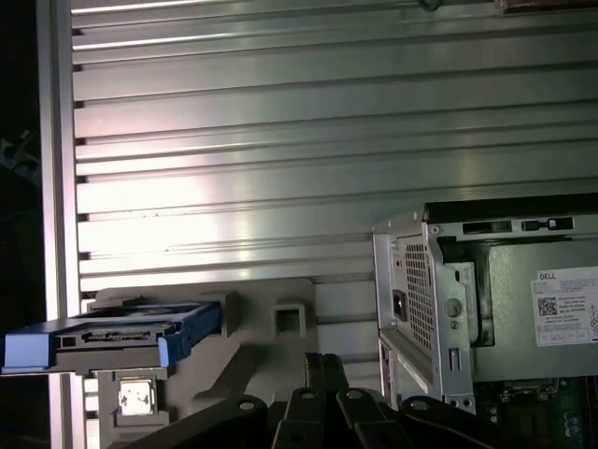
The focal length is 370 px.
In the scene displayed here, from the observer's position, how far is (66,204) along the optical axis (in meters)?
0.38

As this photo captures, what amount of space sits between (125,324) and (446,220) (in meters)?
0.21

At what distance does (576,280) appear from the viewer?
207mm

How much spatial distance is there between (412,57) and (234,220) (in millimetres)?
248

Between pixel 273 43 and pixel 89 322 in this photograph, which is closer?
pixel 89 322

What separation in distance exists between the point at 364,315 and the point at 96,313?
239mm

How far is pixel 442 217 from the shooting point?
0.20 metres

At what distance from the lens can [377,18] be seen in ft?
1.25

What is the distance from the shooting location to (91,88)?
1.261ft

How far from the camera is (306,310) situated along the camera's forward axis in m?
0.36

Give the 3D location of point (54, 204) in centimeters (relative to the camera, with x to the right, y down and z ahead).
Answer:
(-25.3, -2.6, 37.9)

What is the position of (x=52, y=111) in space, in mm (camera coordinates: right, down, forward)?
(-259, -124, 384)

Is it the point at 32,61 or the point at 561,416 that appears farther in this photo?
the point at 32,61

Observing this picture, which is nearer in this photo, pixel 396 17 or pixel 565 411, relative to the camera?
pixel 565 411

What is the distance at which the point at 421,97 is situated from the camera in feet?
1.23

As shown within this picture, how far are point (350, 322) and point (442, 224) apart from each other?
19.1 cm

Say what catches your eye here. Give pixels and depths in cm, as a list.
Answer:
- disk (113, 335): 21.7 cm

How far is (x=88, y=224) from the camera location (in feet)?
1.23
